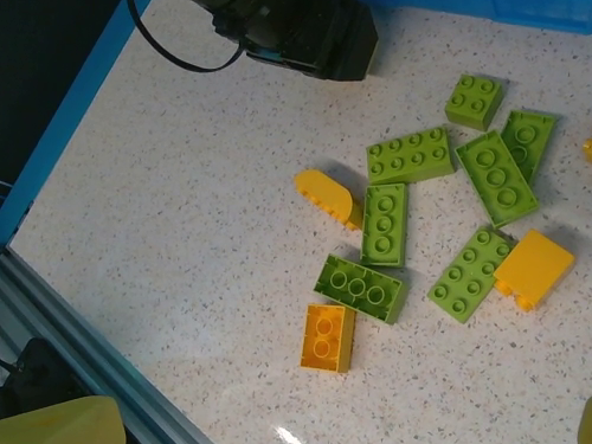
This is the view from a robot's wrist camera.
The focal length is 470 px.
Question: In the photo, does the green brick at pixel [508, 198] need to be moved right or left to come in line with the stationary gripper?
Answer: left

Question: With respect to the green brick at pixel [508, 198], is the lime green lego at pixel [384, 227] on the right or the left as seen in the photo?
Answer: left

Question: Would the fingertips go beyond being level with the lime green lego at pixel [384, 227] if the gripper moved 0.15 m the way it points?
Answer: no

